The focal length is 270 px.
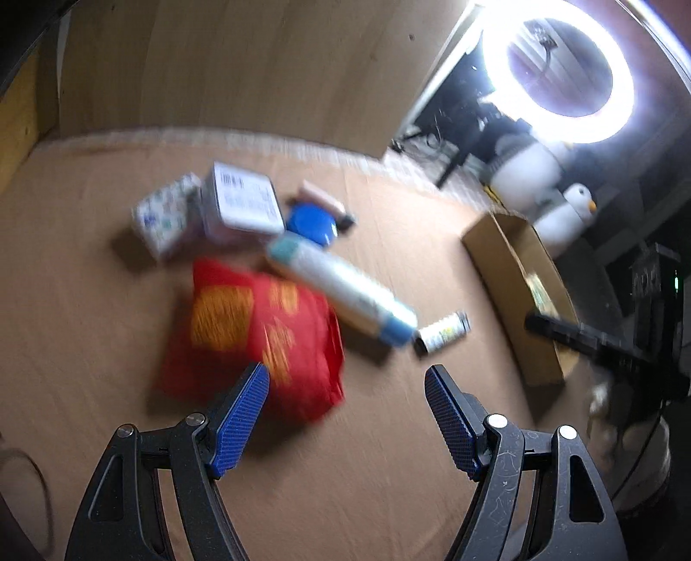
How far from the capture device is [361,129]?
33.8cm

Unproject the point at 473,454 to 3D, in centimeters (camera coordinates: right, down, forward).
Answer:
(3.7, 4.7, 6.2)

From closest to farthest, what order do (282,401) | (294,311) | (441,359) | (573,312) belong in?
(282,401) < (294,311) < (441,359) < (573,312)

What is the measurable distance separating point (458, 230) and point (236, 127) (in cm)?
36.5

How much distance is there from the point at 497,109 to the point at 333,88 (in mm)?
291

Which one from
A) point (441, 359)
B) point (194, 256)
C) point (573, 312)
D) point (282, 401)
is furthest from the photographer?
point (573, 312)

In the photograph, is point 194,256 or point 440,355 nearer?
point 194,256

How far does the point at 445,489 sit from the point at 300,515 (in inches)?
5.53

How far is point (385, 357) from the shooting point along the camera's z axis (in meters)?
0.235

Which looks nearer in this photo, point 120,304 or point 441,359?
point 120,304

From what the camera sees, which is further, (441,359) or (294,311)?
(441,359)

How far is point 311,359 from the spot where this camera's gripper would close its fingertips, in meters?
0.042

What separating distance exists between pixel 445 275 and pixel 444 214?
121mm

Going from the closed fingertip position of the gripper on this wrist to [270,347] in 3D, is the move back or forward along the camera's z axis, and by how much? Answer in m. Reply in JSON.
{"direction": "forward", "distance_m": 0.022}

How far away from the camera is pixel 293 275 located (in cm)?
21.4

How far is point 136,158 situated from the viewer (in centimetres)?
21.4

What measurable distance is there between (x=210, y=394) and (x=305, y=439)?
0.259 ft

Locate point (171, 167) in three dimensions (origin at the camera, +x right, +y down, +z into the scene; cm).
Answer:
(-20.0, -14.5, 22.9)

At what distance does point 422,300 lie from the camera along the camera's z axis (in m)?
0.284

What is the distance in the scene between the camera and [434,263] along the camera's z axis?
12.57 inches

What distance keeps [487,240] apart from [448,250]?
6.0 cm

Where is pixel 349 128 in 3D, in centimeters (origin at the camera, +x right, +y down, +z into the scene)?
(0.3, -24.3, 33.5)

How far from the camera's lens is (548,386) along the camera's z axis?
323 millimetres

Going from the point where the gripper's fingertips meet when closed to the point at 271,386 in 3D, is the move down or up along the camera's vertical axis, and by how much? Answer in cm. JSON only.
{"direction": "down", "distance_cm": 2.0}

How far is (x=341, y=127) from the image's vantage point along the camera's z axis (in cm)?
33.2

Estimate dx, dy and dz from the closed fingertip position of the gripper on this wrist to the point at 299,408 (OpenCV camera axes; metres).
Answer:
(-0.029, 0.036, 0.022)

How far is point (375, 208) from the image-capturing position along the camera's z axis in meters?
0.321
